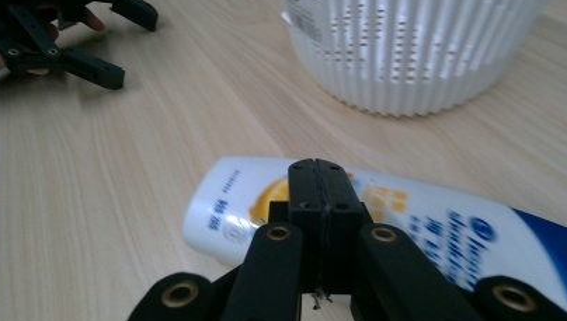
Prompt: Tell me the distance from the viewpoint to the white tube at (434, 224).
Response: approximately 4.6 inches

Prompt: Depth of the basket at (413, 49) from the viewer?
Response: approximately 5.6 inches

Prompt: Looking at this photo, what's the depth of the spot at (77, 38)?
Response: approximately 12.9 inches

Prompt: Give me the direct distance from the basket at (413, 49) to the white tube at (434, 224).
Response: approximately 3.2 inches

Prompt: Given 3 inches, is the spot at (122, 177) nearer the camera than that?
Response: no

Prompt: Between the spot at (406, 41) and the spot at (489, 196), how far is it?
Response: approximately 3.4 inches

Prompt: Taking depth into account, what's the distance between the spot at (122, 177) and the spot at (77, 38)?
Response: approximately 8.7 inches

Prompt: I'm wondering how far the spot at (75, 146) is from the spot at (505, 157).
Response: approximately 11.3 inches

